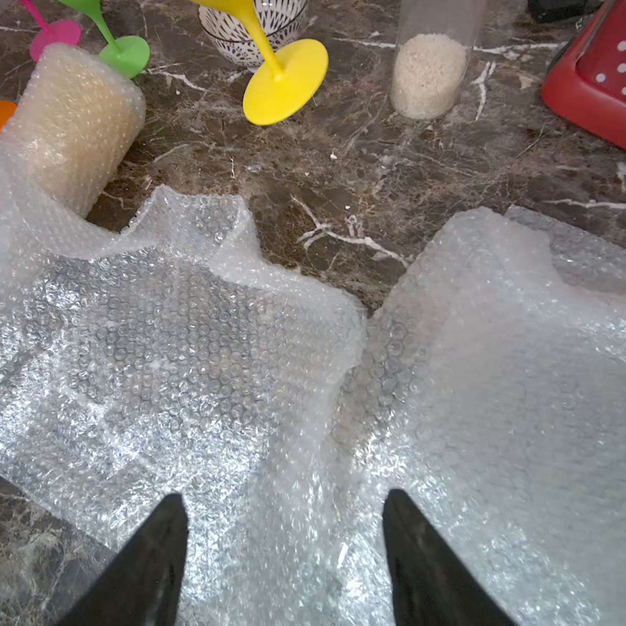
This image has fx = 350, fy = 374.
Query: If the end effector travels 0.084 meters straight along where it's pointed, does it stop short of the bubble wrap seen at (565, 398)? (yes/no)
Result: Yes
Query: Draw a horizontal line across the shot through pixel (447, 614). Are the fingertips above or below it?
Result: Above
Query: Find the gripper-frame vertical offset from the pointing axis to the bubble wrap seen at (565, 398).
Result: 7.7 centimeters down
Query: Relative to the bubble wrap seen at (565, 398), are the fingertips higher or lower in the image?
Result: Lower
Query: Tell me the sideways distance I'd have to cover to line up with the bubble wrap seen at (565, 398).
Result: 20.0 centimeters right
